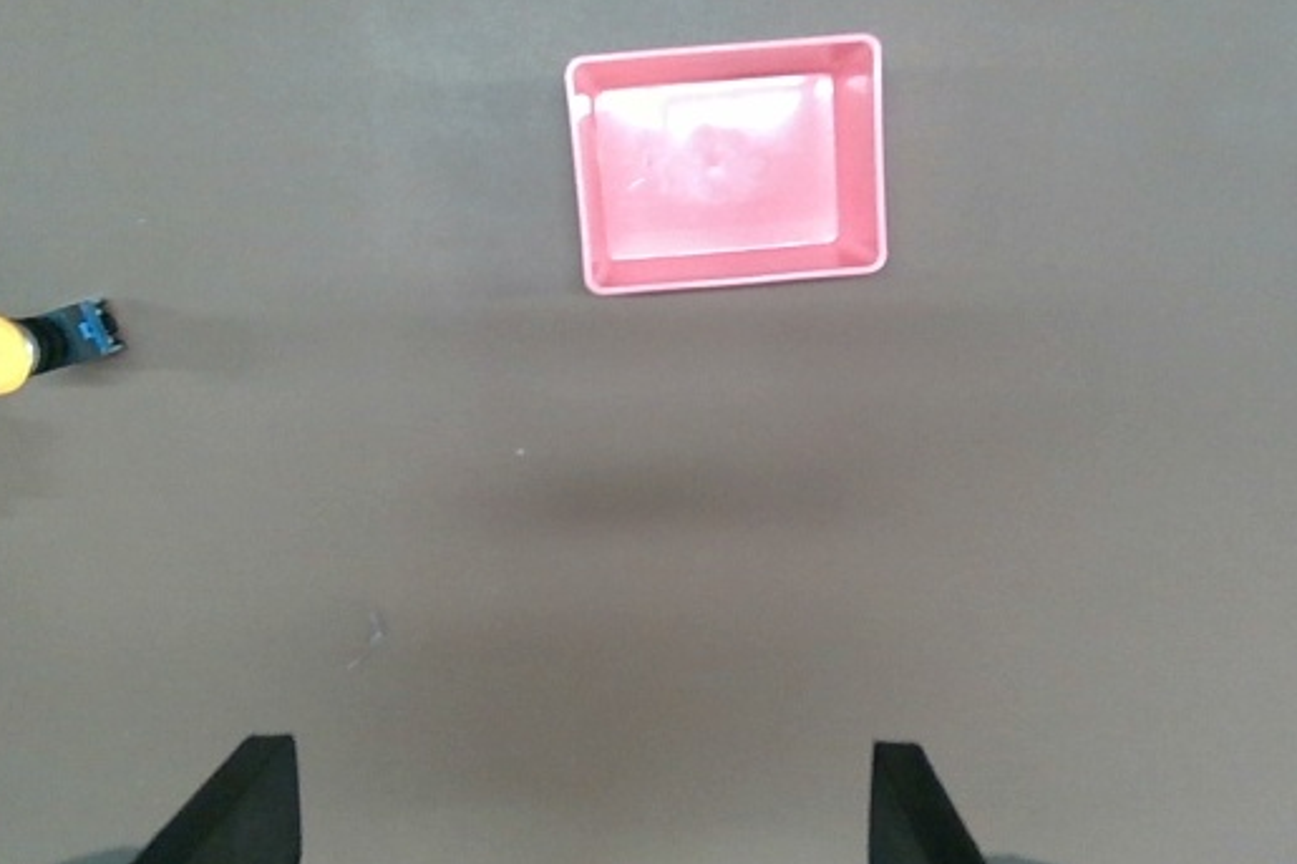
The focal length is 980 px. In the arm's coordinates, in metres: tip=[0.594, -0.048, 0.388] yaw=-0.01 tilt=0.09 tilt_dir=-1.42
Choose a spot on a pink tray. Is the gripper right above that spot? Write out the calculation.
Pink tray: pixel (724, 51)
Where the gripper would land: (621, 376)
Error right in the image ≈ 0.052 m
Error up in the image ≈ 0.163 m
Image right, in the arm's axes = (cos(yaw), sin(yaw)) = (cos(-0.01), sin(-0.01)) = (1.000, -0.010)
Image up, in the arm's axes = (-sin(yaw), cos(yaw)) = (0.010, 1.000)
Move = error right × image right + error up × image up = 0.052 × (1.000, -0.010) + 0.163 × (0.010, 1.000) = (0.054, 0.162) m
New position = tip + move = (0.594, -0.048) + (0.054, 0.162) = (0.648, 0.114) m
Distance to move = √(0.054² + 0.162²) = 0.171 m
Lined up (within 0.02 m)? 0.171 ≥ 0.02, so no
